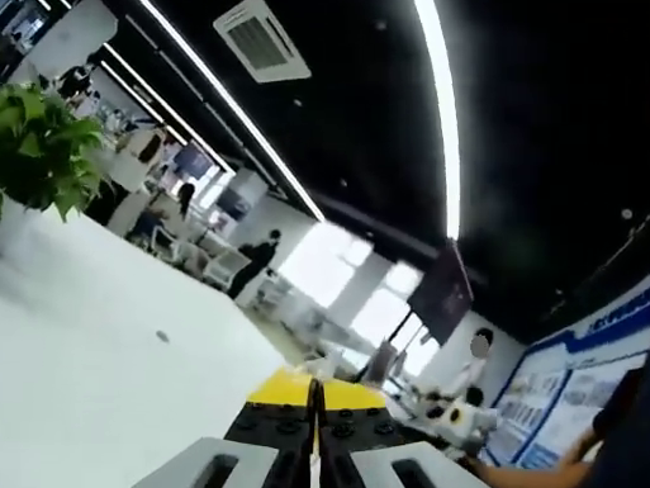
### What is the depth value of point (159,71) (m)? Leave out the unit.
4.09

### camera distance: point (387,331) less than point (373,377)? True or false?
False

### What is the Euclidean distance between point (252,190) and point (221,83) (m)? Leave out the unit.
3.18

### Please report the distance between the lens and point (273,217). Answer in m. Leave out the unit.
6.39

